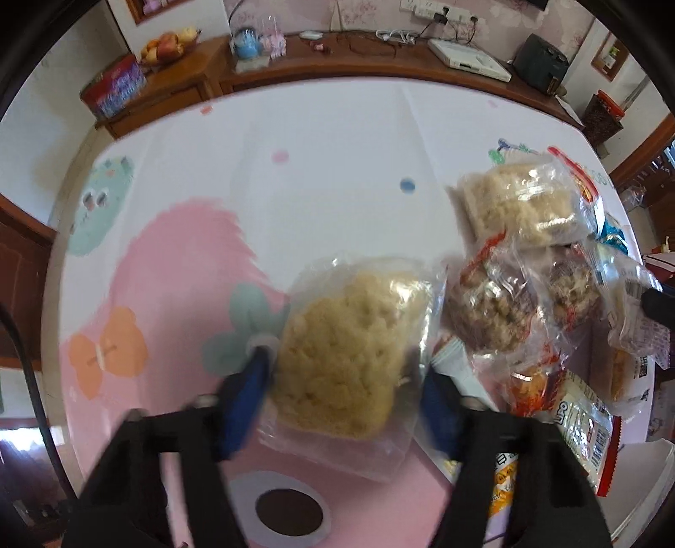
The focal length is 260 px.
Operator: The spot at (501, 292): more than 160 mm from the lens or not? (yes/no)
Robot: no
Operator: Tell me the distance from the viewpoint to the spot at (308, 230).
Robot: 148 mm
Operator: How far from the camera would you say the spot at (301, 242) is?
Robot: 146 mm
Operator: Figure out whether the spot at (310, 234) or the spot at (400, 413) is nearer the camera.
Robot: the spot at (400, 413)
